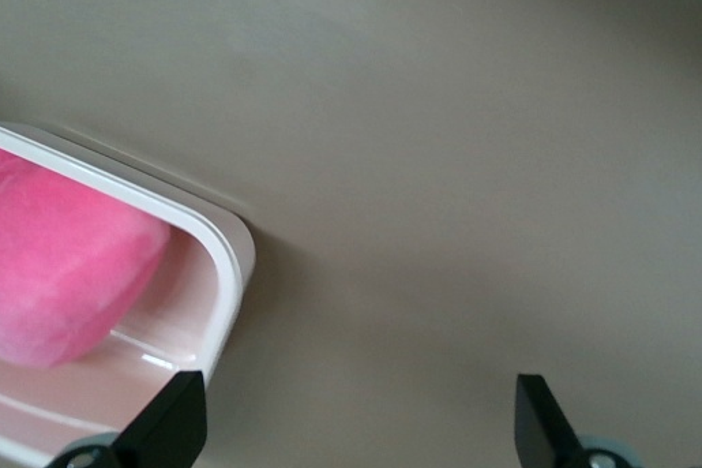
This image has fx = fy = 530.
Question: Whether the toy at (60, 255) is to the gripper's right.
Answer: Nope.

Question: Please estimate how far the toy at (60, 255) lies ahead of the gripper tips along its pointing axis. Answer in cm.
Answer: 25.7 cm.

